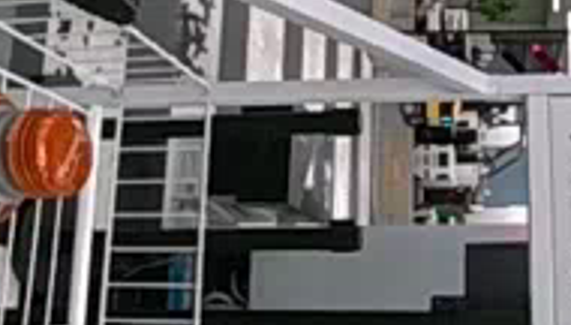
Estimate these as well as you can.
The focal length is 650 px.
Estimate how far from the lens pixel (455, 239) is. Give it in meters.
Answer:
2.03 meters
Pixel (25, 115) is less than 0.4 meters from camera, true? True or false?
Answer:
True
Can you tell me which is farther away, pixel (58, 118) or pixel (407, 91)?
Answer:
Pixel (407, 91)
